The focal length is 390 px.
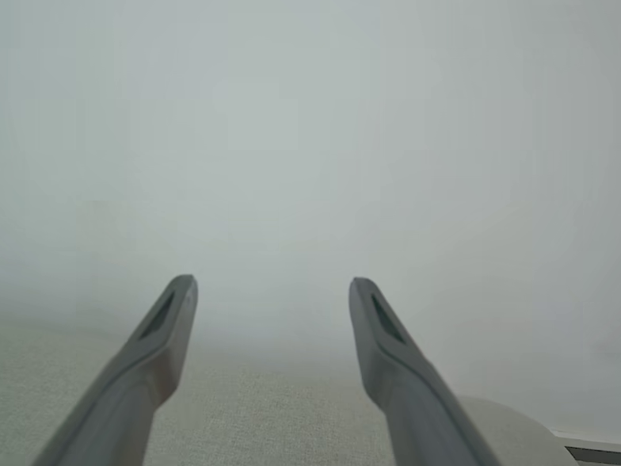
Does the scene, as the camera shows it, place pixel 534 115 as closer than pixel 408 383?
No

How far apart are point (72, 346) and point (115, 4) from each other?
0.464 meters

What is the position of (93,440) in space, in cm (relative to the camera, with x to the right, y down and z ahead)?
(-3.7, 3.5, 6.0)

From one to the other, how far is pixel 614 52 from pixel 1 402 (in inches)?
30.86

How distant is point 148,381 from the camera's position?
78 mm

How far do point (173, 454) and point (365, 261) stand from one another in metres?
0.406

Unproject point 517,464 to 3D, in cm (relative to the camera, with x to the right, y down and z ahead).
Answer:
(19.7, 22.1, 36.9)

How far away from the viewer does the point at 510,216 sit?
0.588 meters

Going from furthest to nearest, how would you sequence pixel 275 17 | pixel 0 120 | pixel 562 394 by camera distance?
pixel 562 394
pixel 0 120
pixel 275 17

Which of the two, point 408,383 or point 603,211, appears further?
point 603,211

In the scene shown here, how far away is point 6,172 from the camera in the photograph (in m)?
0.637

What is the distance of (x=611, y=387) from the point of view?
675 millimetres

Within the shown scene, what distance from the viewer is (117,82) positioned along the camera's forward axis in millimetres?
573

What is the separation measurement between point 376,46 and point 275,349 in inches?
20.29

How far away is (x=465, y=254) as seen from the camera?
61.4 cm

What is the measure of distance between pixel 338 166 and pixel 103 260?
449mm

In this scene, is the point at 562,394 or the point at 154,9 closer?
the point at 154,9

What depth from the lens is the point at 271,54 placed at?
0.544 meters

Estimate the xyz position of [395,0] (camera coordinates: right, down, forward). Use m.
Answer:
(0.103, -0.287, 0.514)

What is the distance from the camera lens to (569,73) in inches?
20.54

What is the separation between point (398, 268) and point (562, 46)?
1.150 ft

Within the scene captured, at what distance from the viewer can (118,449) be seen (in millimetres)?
62

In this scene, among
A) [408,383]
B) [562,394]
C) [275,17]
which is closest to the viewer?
[408,383]
